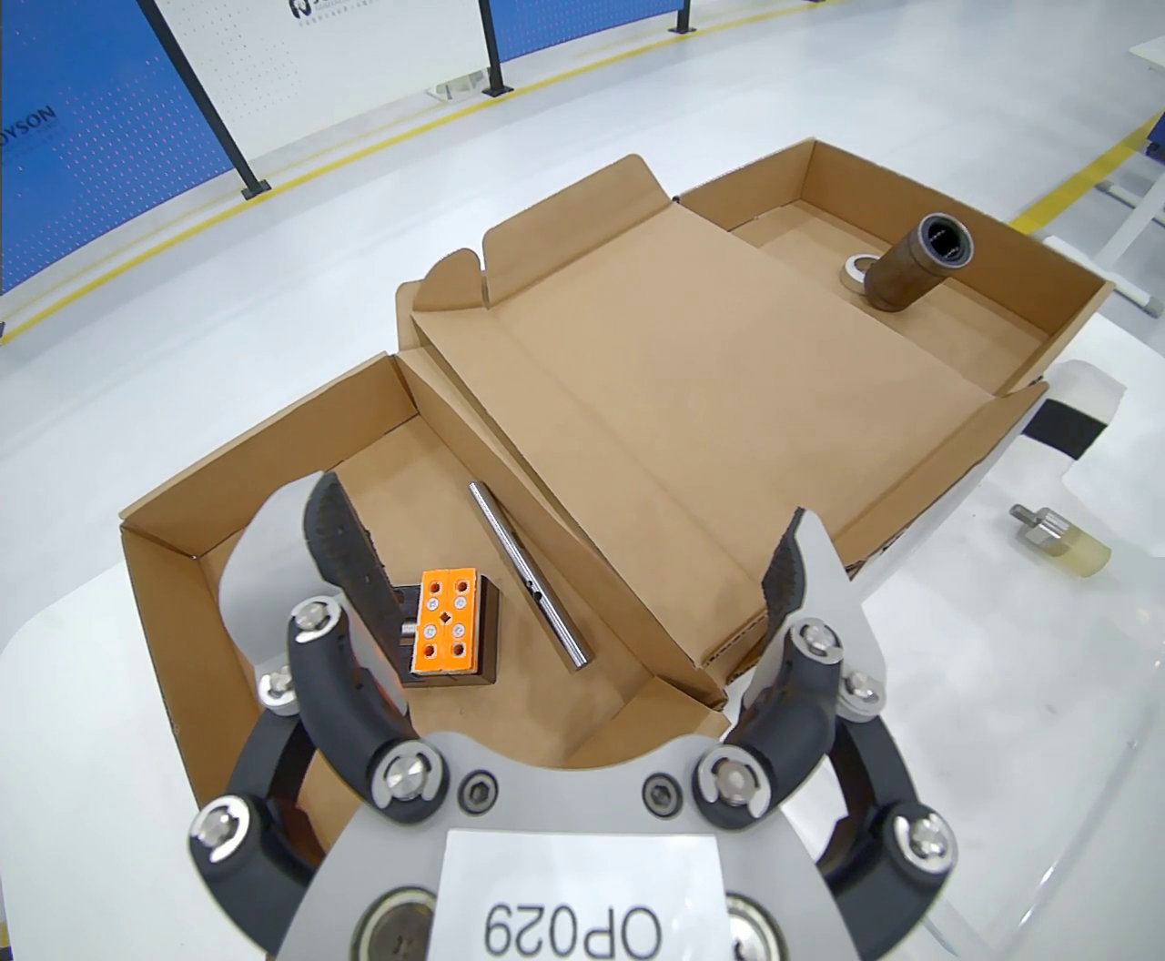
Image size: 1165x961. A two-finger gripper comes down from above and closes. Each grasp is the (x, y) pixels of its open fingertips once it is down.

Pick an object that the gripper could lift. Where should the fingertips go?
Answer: [[879, 248], [974, 271]]

